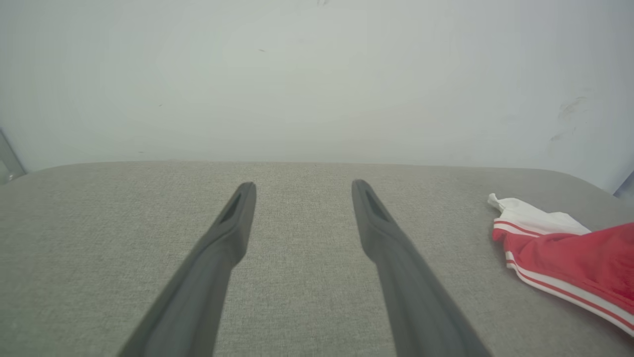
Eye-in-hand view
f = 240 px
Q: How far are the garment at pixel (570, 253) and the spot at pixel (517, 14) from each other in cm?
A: 52.9
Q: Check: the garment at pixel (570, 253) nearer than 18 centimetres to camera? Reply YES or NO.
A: NO
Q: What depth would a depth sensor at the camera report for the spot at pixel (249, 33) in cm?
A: 44.8
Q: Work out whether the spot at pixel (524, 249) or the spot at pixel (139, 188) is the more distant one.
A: spot at pixel (139, 188)
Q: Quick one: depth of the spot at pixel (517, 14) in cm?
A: 49.6
